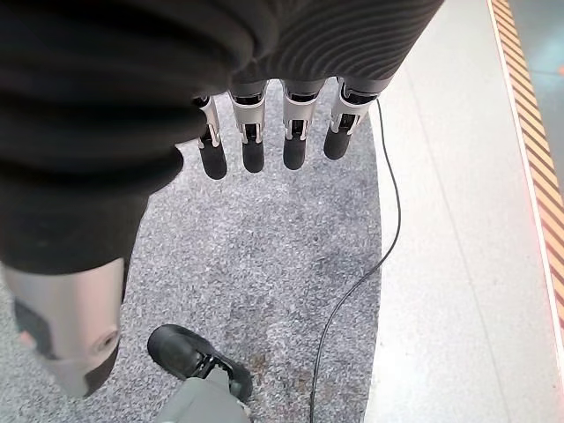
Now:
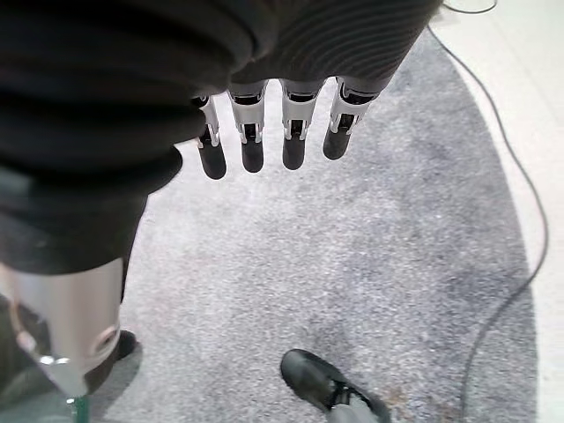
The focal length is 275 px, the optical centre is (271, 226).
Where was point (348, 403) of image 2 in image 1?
[207, 374]
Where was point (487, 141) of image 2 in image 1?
[369, 141]
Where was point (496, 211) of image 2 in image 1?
[365, 203]
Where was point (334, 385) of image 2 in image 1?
[199, 357]
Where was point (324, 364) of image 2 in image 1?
[195, 337]
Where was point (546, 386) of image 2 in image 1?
[381, 350]
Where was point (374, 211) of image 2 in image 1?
[266, 192]
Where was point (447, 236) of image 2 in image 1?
[324, 221]
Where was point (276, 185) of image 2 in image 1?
hidden
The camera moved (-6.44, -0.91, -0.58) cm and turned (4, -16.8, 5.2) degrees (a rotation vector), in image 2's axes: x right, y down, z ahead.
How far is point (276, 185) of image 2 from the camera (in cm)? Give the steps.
Same point in image 1: hidden, so can't triangulate
Estimated depth ≈ 72.6 cm
